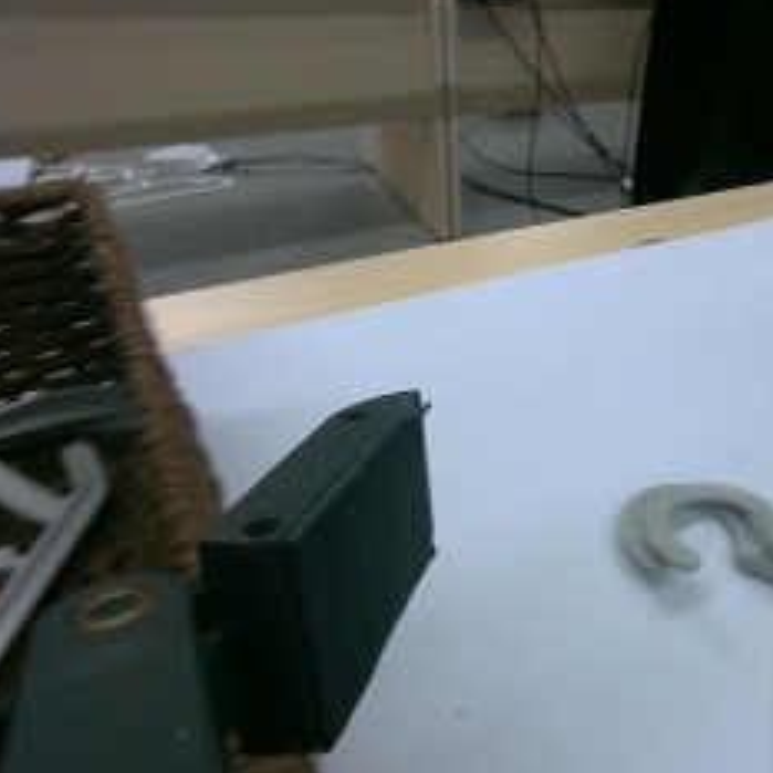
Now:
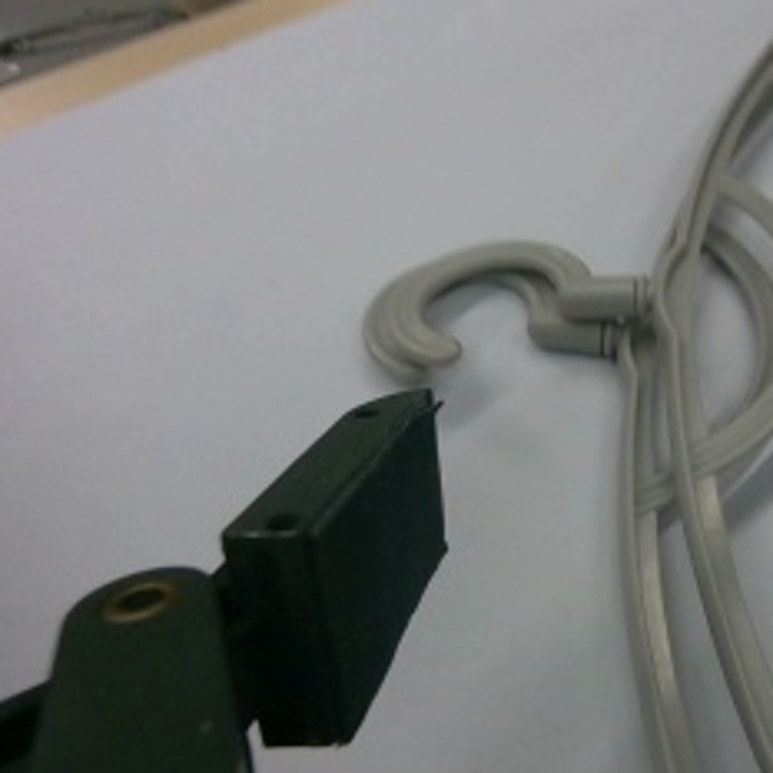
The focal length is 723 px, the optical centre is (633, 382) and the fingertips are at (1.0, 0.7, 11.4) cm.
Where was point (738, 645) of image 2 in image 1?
out of view
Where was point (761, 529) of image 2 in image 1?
out of view
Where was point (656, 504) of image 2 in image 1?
out of view
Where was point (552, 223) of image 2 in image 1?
[755, 477]
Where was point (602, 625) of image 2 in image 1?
out of view
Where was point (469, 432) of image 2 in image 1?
[686, 621]
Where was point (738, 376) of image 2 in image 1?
out of view
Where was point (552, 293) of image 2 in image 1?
[752, 531]
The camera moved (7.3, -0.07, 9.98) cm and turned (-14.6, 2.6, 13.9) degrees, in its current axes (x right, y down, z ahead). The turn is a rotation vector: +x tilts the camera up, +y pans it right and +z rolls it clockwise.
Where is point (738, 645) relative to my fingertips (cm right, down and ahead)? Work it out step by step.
Match in image 1: out of view, so can't triangulate
Depth ≈ 17.0 cm
Right of the camera = (x − centre x) × depth / focal length = (738 − 633) × 17.0 / 723 = 2.5 cm
Down from the camera = (y − centre y) × depth / focal length = (645 − 382) × 17.0 / 723 = 6.2 cm
Offset = (right, down, depth) − fingertips = (2.5, 6.2, 17.0) − (1.0, 0.7, 11.4) = (1.5, 5.5, 5.6) cm
Between the fingers? no
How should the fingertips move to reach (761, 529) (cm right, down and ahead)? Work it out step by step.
Match in image 1: out of view, so can't triangulate
Depth ≈ 19.9 cm
Right of the camera = (x − centre x) × depth / focal length = (761 − 633) × 19.9 / 723 = 3.5 cm
Down from the camera = (y − centre y) × depth / focal length = (529 − 382) × 19.9 / 723 = 4.0 cm
Offset = (right, down, depth) − fingertips = (3.5, 4.0, 19.9) − (1.0, 0.7, 11.4) = (2.5, 3.3, 8.5) cm
Between the fingers? no
